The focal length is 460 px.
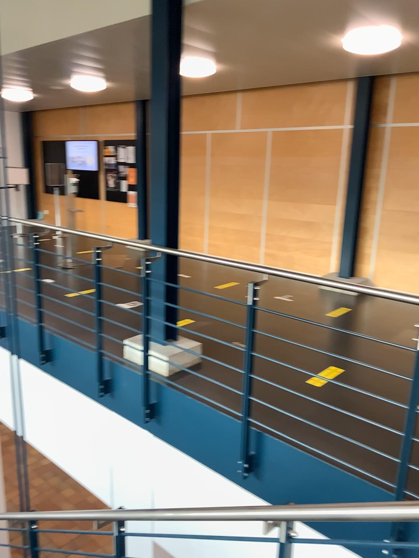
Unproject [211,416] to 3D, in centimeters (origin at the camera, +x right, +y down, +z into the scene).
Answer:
(2, 93, 299)

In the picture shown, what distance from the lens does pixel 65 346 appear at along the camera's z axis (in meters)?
4.03

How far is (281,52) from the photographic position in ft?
13.8

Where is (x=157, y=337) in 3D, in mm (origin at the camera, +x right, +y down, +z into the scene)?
(-383, 484, 3445)

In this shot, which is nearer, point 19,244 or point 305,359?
point 19,244

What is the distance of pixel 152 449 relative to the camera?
3461 mm

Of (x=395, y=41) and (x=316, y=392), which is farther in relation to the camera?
(x=395, y=41)

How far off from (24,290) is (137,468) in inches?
70.8

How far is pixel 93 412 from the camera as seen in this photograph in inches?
155

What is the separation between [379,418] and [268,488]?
0.79 m

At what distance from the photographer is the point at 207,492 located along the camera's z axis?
3193 mm

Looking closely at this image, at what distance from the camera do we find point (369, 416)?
2.84 metres

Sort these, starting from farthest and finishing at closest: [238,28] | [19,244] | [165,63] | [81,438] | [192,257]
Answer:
[81,438]
[238,28]
[165,63]
[192,257]
[19,244]

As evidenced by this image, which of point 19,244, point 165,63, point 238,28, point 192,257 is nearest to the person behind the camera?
point 19,244

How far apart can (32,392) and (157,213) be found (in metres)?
2.30

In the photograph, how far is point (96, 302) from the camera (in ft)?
11.8

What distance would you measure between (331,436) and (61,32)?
372 centimetres

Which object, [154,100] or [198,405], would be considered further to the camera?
[154,100]

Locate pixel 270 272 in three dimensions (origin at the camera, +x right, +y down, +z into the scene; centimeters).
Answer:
(36, 0, 267)

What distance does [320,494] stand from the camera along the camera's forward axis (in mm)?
2498

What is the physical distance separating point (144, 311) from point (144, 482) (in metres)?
1.40

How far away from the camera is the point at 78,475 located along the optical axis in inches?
169

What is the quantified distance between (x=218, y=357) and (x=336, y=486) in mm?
1428
